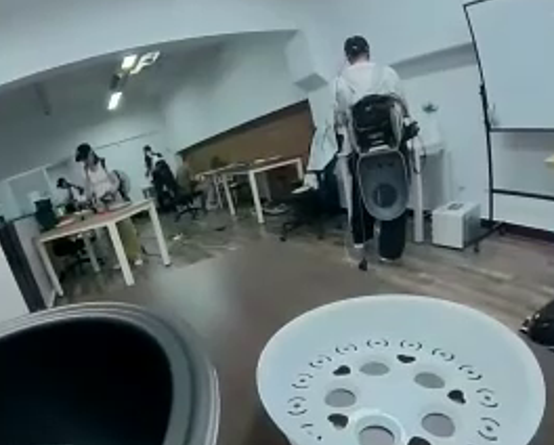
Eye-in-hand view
What depth would a depth sensor at the camera report for the point at (200, 248) (m)? Looks like 3.62 metres.
nearer the camera? the tray at pixel (397, 387) or the point at (221, 61) The tray at pixel (397, 387) is the nearer one.
How far does the point at (399, 401) lie from the point of view of this shot (m)? 0.24 metres.
So how far away from us is the point at (233, 313) in this picture (m)? Roughly 0.43 metres from the viewpoint.
Has the point at (334, 47) got more than 5.5 metres of space between it and the camera? no
What's the camera's distance to the point at (57, 420) (m)? It's 0.12 metres away.
how far the tray at pixel (397, 387) from the point at (221, 61)
[m] My estimate is 5.47 metres.
